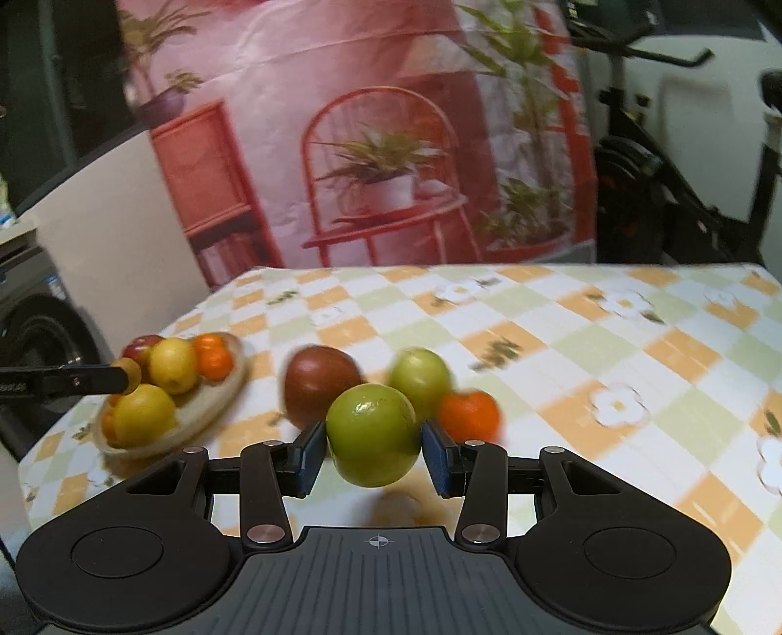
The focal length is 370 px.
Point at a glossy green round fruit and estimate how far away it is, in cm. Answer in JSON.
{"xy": [373, 431], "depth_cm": 13.4}
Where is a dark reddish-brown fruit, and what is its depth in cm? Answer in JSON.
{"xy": [318, 373], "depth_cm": 22.8}
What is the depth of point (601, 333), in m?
0.262
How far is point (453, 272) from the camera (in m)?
0.438
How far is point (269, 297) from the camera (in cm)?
52.7
